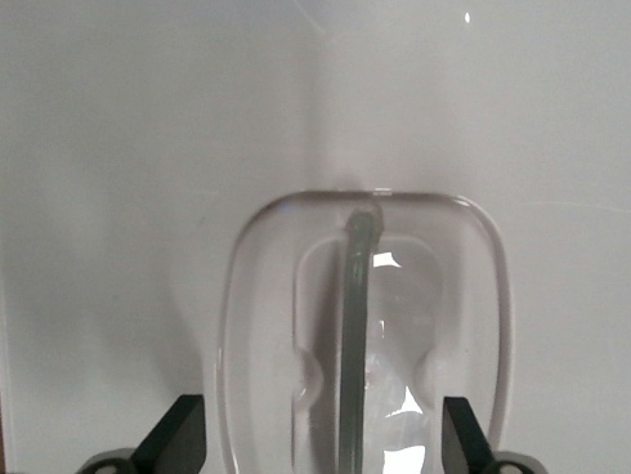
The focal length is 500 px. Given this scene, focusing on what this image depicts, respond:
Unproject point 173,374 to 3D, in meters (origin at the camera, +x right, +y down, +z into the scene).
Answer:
(-0.046, 0.044, 0.165)

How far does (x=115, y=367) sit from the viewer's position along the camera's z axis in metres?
0.16

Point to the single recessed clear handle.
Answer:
[358, 366]

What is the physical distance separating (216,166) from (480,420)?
124 millimetres

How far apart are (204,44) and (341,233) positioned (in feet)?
0.23

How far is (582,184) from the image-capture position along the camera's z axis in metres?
0.16

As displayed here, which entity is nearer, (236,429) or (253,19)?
(253,19)

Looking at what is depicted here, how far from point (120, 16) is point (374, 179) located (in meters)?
0.09

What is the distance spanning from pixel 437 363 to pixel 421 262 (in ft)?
0.12

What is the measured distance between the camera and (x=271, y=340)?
0.16 m

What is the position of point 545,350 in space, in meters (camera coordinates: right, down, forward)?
(0.080, 0.040, 0.166)

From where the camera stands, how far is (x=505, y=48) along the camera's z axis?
0.494ft

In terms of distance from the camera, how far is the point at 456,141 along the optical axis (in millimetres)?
155

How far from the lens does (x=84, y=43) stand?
0.488 ft

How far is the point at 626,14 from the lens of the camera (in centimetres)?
15.0

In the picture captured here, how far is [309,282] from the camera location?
16.1cm
